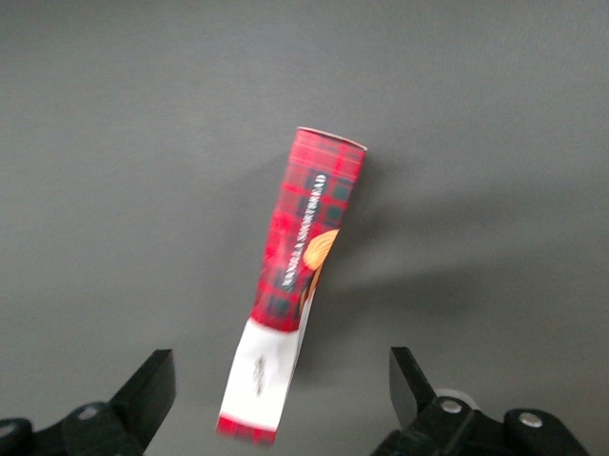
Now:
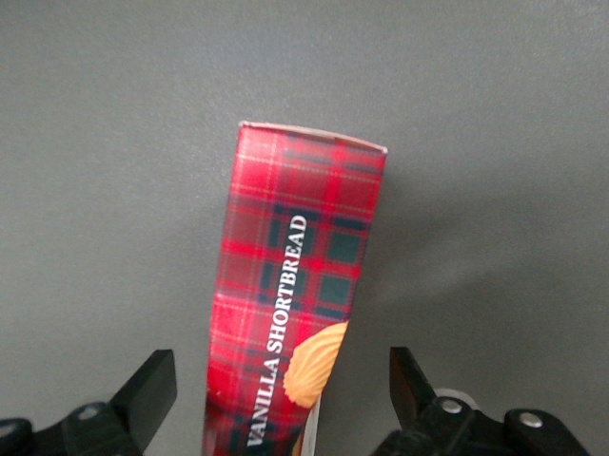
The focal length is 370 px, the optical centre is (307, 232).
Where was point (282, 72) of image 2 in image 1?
[312, 84]
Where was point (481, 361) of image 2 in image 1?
[420, 287]
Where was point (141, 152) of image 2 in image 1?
[211, 127]
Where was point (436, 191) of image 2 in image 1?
[403, 173]
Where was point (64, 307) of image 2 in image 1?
[145, 227]
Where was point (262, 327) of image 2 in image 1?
[299, 227]
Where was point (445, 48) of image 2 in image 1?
[419, 81]
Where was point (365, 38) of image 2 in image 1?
[368, 68]
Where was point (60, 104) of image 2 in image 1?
[159, 88]
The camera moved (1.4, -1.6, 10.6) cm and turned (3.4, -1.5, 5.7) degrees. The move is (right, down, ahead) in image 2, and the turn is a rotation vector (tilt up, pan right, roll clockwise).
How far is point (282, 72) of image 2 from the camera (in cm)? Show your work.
In image 1: (312, 84)
Lens distortion: small
With the camera's turn undone = (312, 84) rotated by (-3.4, 1.5, -5.7) degrees = (308, 109)
Disparity in y = 109 - 72 = 37 px
Pixels from centre = 109 - 232 = -123 px
Depth = (focal length * move down - pixels from centre * move ahead) / disparity = (370 * (-1.6) - (-123) * 10.6) / 37 = (-592 - (-1303.8)) / 37 = 711.8 / 37 = 19.2 cm
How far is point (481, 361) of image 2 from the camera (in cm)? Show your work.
In image 1: (420, 287)
Lens distortion: small
With the camera's turn undone = (420, 287) rotated by (-3.4, 1.5, -5.7) degrees = (438, 298)
Disparity in y = 298 - 361 = -63 px
Pixels from centre = 298 - 232 = 66 px
Depth = (focal length * move down - pixels from centre * move ahead) / disparity = (370 * (-1.6) - 66 * 10.6) / (-63) = (-592 - 699.6) / (-63) = -1291.6 / (-63) = 20.5 cm
